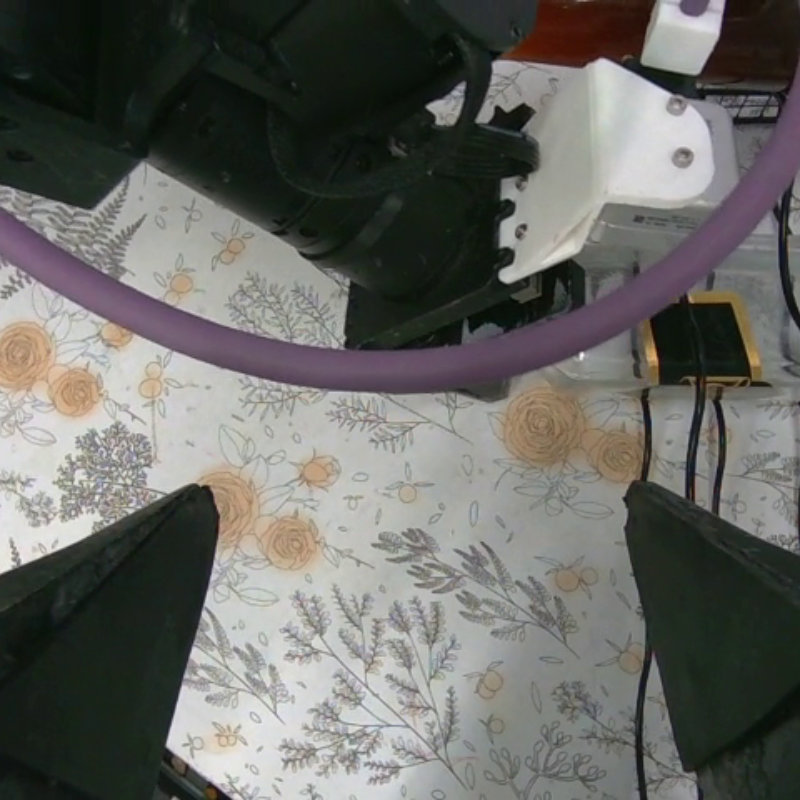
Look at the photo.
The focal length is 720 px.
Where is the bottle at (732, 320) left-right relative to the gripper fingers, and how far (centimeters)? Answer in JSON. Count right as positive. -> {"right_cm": 12.5}
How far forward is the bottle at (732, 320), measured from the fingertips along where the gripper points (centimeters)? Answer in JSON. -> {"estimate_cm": 13.2}
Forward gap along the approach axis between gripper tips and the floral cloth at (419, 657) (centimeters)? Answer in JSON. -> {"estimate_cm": 5.0}
